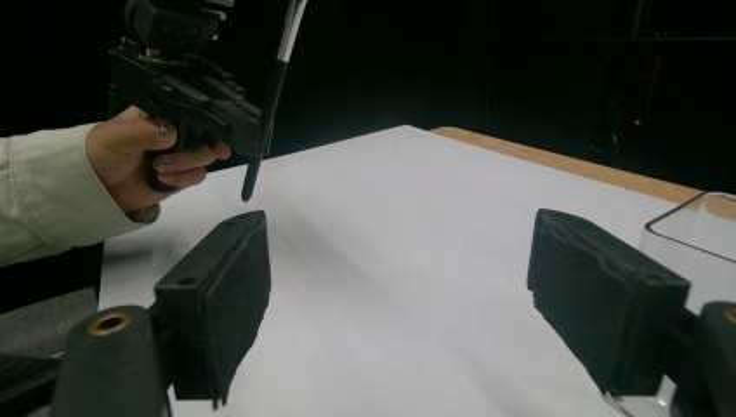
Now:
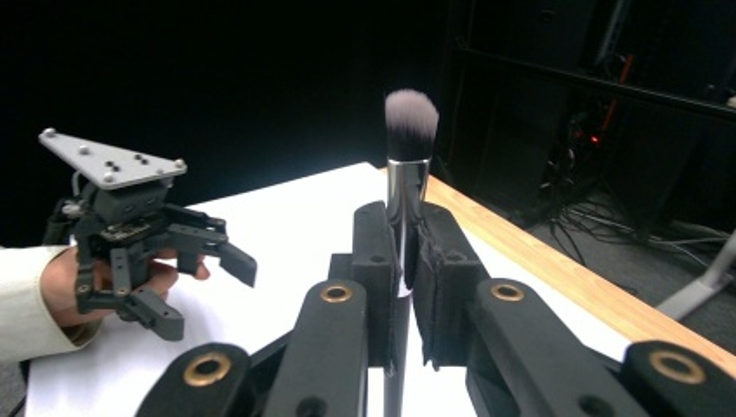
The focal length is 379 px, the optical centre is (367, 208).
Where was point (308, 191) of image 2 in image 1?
[353, 148]
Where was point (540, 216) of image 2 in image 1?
hidden
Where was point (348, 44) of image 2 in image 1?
[376, 42]
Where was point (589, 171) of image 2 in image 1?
[636, 156]
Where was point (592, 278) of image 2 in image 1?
[669, 187]
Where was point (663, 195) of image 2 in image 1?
[728, 166]
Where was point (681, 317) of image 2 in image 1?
out of view
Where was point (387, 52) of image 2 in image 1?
[414, 49]
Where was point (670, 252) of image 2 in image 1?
out of view
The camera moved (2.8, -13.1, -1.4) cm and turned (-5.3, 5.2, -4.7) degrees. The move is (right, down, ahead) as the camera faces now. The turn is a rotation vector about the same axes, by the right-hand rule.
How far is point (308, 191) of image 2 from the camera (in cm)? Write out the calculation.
Match in image 1: (353, 148)
Lens distortion: small
Corrected for the turn = (353, 148) rotated by (5.3, -5.2, 4.7) degrees = (324, 108)
Shift in y = 108 - 191 = -83 px
Pixels from centre = 108 - 208 = -100 px
Depth = (focal length * move down - pixels from centre * move ahead) / shift = (379 * (-13.1) - (-100) * (-1.4)) / (-83) = (-4964.9 - 140) / (-83) = -5104.9 / (-83) = 61.5 cm
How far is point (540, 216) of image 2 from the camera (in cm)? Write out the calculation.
Match in image 1: hidden, so can't triangulate
Estimated depth ≈ 179.0 cm
